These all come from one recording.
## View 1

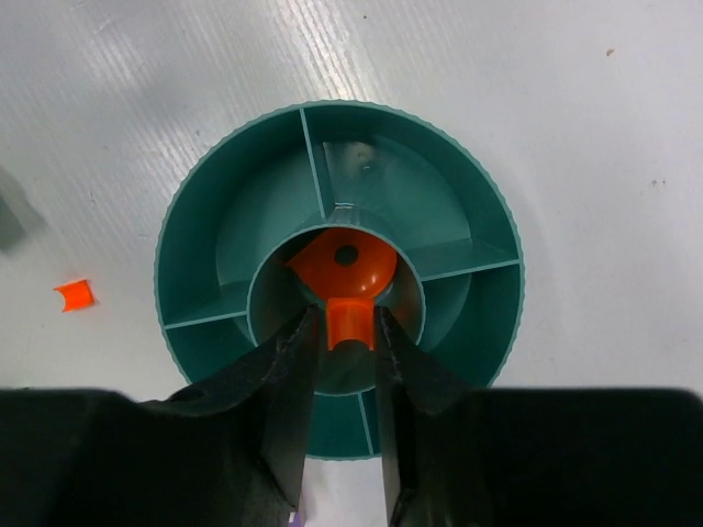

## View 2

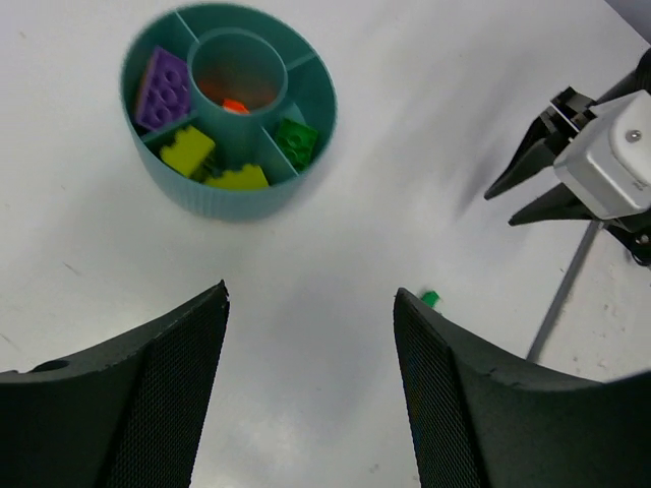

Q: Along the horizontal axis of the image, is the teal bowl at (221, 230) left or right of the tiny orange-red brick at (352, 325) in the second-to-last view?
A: left
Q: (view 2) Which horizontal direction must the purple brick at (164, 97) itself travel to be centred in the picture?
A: right
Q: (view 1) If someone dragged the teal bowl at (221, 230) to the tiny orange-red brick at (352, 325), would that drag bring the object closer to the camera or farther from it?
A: closer
